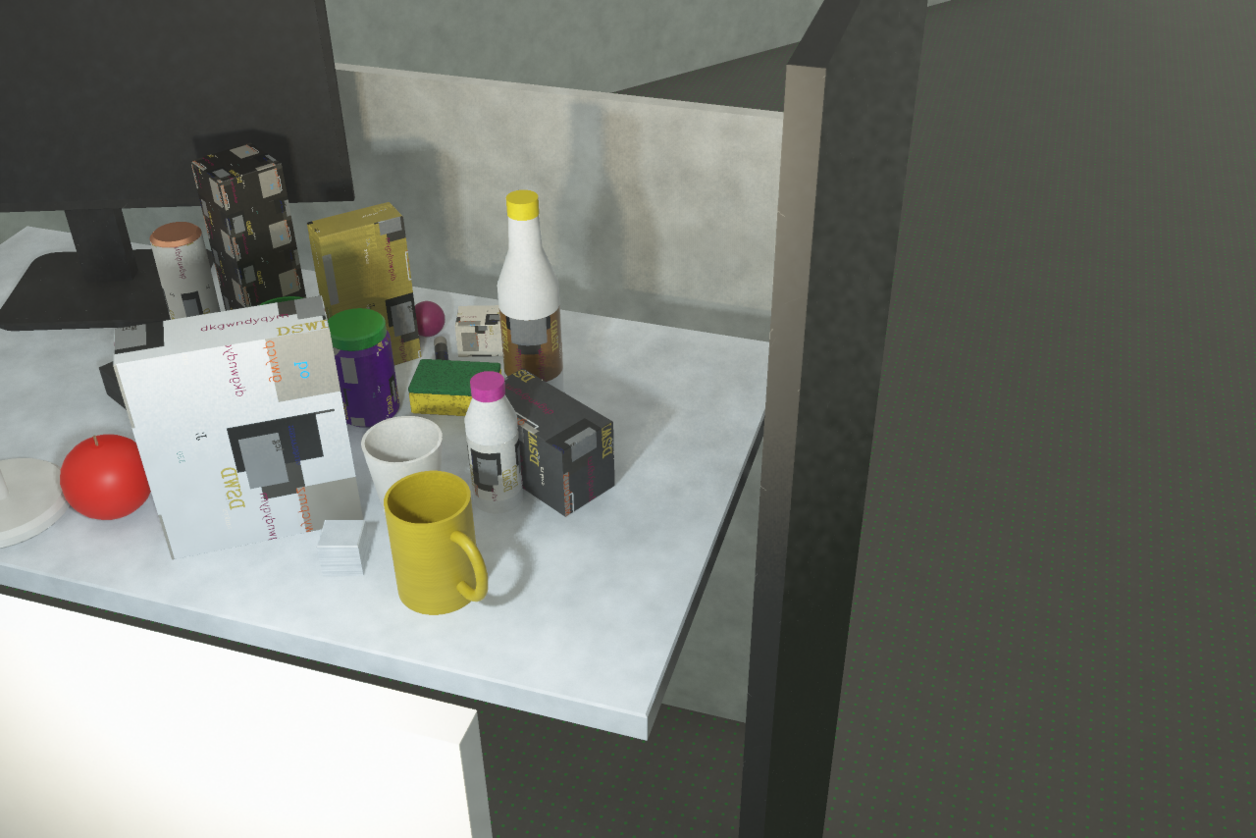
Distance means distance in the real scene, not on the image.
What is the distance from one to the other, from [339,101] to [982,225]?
7.867 feet

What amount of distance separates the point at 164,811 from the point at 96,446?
56.8 centimetres

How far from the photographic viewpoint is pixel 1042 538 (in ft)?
7.92

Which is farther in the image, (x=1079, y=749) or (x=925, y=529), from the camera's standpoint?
(x=925, y=529)

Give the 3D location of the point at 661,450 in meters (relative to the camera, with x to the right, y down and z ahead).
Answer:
(0.033, 0.031, 1.255)

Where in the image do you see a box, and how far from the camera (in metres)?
(238,424), 1.078 metres

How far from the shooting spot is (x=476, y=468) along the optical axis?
1157mm

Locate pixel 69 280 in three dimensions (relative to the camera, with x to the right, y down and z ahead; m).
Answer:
(-0.664, -0.165, 1.521)

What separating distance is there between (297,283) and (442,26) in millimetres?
2553

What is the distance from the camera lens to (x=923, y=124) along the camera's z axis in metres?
3.96

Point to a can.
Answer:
[183,270]

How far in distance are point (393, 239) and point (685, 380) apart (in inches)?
13.16

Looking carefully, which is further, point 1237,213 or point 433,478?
point 1237,213

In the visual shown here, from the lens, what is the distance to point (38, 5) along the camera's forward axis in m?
1.31

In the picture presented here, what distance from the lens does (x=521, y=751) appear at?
2025 millimetres

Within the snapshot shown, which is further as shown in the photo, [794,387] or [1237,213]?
[1237,213]

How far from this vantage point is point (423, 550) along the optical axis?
103.5cm

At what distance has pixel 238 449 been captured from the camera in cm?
109.2

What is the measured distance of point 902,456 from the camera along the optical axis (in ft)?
8.59
